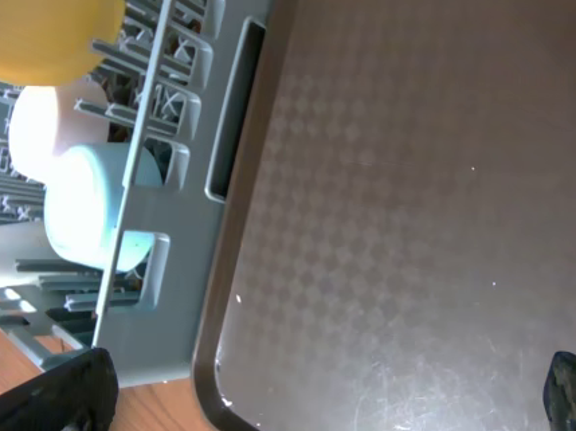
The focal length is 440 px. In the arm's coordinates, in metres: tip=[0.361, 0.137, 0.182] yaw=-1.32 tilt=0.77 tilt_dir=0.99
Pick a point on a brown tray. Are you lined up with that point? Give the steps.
Brown tray: at (480, 142)
Spot straight below the gripper: (505, 321)
Offset right in the image ≈ -0.011 m
Offset up in the image ≈ 0.107 m
Image right, in the arm's axes = (cos(yaw), sin(yaw)) = (cos(-1.32), sin(-1.32)) = (0.248, -0.969)
Image up, in the arm's axes = (-sin(yaw), cos(yaw)) = (0.969, 0.248)
Move = offset right * image right + offset up * image up = -0.011 * (0.248, -0.969) + 0.107 * (0.969, 0.248) = (0.101, 0.037) m
Target = tip + move = (0.361, 0.137) + (0.101, 0.037) = (0.462, 0.174) m
Distance to move = sqrt(0.101^2 + 0.037^2) = 0.108 m
Lined up (within 0.02 m)? 0.108 >= 0.02, so no
